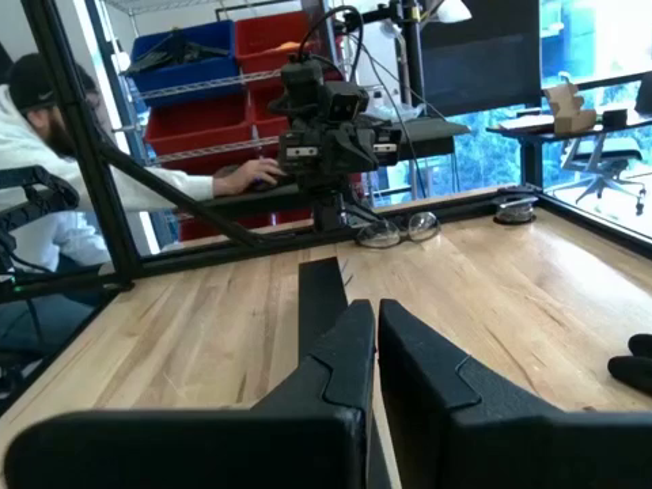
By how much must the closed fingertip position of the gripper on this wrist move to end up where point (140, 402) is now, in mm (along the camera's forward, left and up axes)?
(315, 190, -132)

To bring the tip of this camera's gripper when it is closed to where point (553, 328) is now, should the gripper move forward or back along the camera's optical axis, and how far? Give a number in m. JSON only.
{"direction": "forward", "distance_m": 0.308}

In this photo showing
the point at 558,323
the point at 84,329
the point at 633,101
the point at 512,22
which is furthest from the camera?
the point at 512,22

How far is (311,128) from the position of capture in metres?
0.62

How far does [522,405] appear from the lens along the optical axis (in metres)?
0.06

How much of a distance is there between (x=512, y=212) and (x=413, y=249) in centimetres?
17.8

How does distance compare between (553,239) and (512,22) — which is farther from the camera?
(512,22)

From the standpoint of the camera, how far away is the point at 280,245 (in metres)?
0.77

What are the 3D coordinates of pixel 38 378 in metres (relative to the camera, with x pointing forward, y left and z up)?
(0.502, 0.323, -0.151)

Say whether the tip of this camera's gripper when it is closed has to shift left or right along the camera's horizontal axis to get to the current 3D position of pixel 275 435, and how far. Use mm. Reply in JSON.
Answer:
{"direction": "left", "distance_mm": 17}

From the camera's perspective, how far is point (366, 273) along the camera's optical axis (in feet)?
2.04

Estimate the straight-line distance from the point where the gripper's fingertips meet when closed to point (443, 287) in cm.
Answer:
44.9

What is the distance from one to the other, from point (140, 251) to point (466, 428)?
0.82 metres

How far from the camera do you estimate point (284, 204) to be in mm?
1032

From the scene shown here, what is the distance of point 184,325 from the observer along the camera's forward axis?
56.8 cm

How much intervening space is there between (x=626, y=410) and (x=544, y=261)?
275mm

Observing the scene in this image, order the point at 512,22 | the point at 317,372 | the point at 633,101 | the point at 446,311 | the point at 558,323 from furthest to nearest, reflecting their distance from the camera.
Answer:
1. the point at 512,22
2. the point at 633,101
3. the point at 446,311
4. the point at 558,323
5. the point at 317,372

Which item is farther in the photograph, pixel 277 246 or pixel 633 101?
pixel 633 101

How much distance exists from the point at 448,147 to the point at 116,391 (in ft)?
3.05

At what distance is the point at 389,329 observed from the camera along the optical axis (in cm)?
8.7

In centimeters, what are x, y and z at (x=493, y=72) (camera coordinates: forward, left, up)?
(315.1, -121.2, 124.0)

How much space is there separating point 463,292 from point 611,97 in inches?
113.47

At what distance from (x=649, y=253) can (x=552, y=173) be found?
116.16 inches

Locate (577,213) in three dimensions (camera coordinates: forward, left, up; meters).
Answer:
(0.657, -0.382, 0.046)

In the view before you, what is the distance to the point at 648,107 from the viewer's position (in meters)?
2.26

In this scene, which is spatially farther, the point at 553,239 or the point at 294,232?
the point at 294,232

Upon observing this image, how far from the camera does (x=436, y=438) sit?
0.06 m
